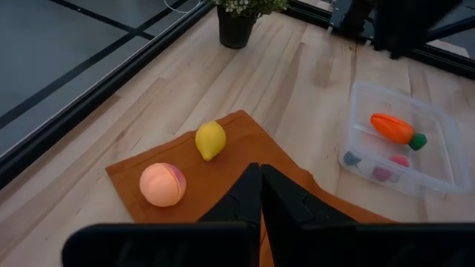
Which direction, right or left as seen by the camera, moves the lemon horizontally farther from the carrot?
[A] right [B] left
[B] left
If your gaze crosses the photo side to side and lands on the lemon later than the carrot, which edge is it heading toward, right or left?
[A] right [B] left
[B] left
